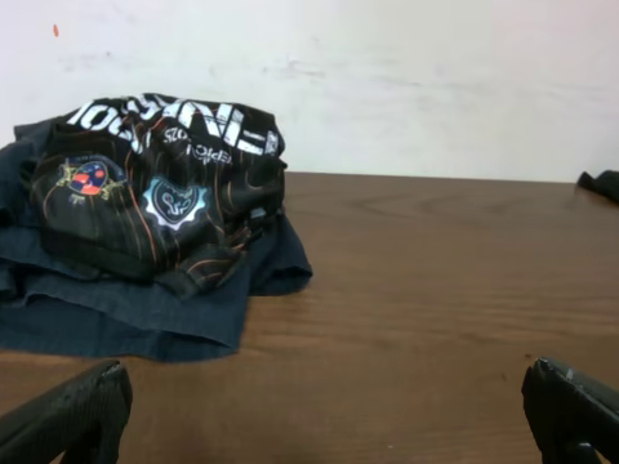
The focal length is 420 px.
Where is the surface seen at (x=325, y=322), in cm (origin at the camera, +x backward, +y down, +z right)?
(-35.7, 7.7, 1.4)

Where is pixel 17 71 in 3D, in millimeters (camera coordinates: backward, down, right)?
(-513, -192, -348)

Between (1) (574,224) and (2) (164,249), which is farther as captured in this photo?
(1) (574,224)

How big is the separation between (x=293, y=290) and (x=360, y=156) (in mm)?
305

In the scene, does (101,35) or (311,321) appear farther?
(101,35)

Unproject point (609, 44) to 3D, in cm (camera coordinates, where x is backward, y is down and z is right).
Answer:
(-58.2, -27.3, 43.6)

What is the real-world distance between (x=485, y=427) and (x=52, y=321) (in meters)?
0.318

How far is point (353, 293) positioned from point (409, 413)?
0.131 m

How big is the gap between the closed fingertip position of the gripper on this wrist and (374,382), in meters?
0.231

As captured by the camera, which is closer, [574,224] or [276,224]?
[276,224]

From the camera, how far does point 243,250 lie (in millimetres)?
349

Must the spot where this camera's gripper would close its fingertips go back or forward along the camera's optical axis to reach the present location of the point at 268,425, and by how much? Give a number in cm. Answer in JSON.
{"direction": "forward", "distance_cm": 17.7}

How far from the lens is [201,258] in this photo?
12.66 inches

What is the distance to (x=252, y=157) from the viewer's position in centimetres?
38.7

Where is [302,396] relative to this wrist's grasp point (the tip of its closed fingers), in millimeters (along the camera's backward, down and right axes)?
(-198, 81, -8)

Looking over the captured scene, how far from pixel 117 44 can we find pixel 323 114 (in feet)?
0.875

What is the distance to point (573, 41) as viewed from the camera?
1.886ft

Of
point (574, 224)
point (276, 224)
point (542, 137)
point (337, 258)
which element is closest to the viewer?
point (276, 224)

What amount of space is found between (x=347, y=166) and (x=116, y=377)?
56.4 centimetres

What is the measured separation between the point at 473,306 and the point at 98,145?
35.7cm

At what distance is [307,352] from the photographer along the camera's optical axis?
0.327 m

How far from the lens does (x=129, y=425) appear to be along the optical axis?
10.40 inches

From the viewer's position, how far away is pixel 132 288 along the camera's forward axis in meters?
0.329

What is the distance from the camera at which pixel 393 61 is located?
22.06 inches

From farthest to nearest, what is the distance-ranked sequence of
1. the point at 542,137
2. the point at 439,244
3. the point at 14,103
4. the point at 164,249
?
the point at 542,137, the point at 14,103, the point at 439,244, the point at 164,249

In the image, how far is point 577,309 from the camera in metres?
0.401

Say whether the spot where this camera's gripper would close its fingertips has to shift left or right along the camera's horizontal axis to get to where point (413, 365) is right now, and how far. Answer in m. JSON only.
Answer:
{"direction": "right", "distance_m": 0.078}
